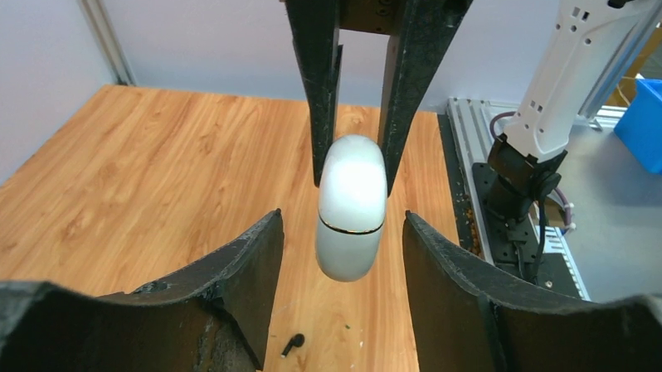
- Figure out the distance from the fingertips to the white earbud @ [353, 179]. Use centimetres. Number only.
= 3.8
